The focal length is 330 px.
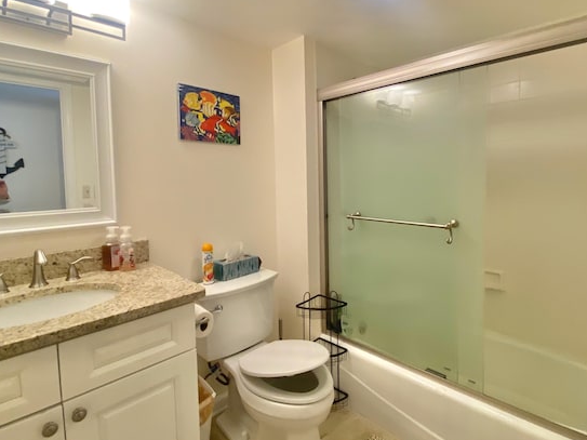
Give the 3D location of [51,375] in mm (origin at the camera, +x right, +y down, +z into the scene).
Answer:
(-605, 388, 821)

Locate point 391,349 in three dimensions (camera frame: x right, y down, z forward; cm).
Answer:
(54, 71, 182)

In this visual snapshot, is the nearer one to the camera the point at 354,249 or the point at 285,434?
the point at 285,434

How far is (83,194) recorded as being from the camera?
1.29 metres

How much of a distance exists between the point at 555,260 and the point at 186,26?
229cm

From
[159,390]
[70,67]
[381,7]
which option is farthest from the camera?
[381,7]

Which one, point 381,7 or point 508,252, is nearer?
point 381,7

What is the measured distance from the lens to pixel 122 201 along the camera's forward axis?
138cm

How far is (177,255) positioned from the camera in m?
1.58

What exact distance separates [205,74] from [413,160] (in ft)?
3.85

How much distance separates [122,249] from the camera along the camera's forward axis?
1307 millimetres

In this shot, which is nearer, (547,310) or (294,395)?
(294,395)

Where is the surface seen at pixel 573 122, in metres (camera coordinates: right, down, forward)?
(1.47, -0.51, 1.70)

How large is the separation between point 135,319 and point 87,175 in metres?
0.69

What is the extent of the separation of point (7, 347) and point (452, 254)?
175cm

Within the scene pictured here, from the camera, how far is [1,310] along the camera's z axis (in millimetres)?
1021

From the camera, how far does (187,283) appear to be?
1.15m

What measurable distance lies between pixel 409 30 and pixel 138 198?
5.36ft

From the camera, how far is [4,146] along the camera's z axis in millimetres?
1115

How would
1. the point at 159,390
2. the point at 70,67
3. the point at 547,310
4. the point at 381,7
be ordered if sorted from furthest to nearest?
the point at 547,310, the point at 381,7, the point at 70,67, the point at 159,390

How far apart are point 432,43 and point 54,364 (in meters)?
2.30

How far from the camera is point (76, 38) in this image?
1.23m

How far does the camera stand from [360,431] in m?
1.63
